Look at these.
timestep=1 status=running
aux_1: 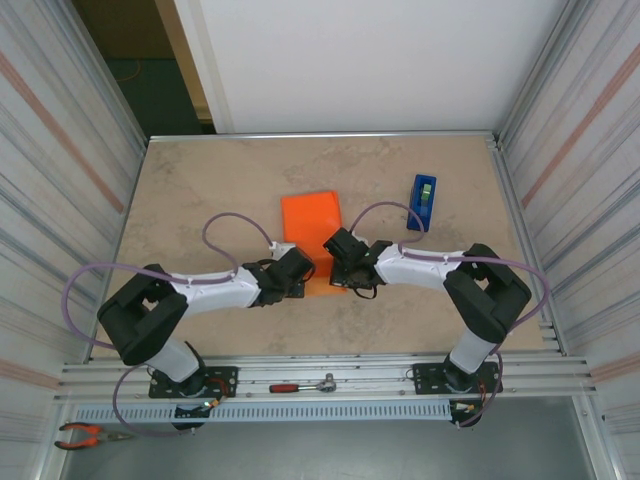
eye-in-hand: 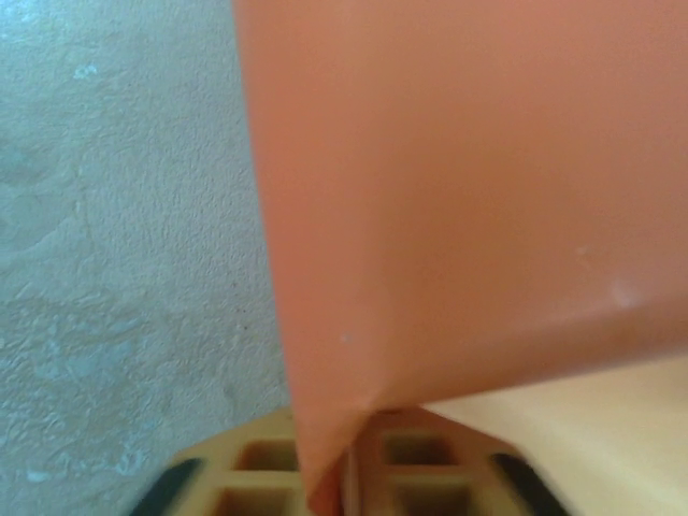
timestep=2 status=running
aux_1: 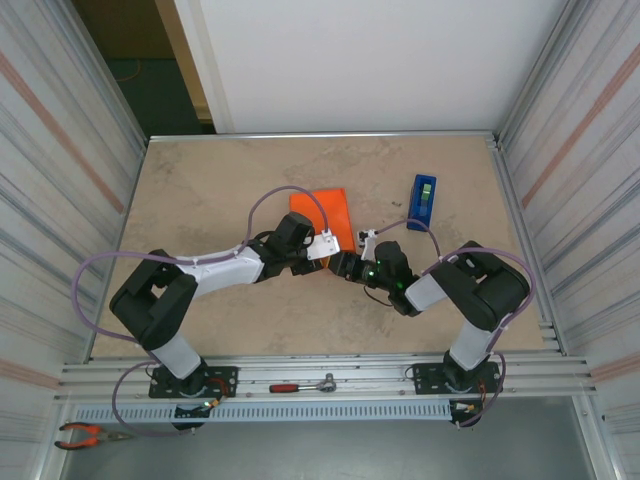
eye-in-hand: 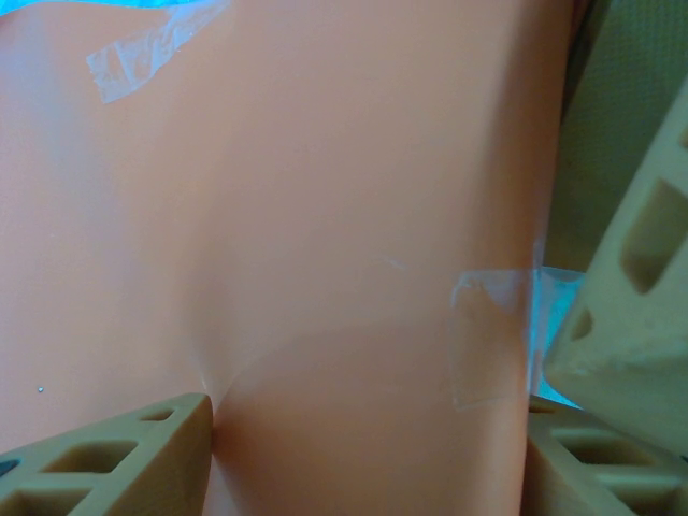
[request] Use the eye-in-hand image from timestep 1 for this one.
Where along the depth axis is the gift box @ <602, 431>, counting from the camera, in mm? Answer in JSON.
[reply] {"estimate_mm": 102}
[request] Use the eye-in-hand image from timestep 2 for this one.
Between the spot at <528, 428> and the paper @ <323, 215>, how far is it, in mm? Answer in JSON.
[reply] {"estimate_mm": 54}
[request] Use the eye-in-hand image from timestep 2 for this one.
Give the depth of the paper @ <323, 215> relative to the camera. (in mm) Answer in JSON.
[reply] {"estimate_mm": 85}
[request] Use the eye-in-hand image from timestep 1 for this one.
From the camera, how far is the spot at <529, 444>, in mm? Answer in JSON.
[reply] {"estimate_mm": 101}
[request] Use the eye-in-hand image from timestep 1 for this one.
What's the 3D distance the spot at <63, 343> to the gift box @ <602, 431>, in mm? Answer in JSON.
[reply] {"estimate_mm": 133}
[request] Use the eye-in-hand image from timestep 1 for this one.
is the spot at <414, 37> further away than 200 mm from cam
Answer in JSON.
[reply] {"estimate": false}
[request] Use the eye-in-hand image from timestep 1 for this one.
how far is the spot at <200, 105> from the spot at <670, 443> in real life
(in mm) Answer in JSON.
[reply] {"estimate_mm": 145}
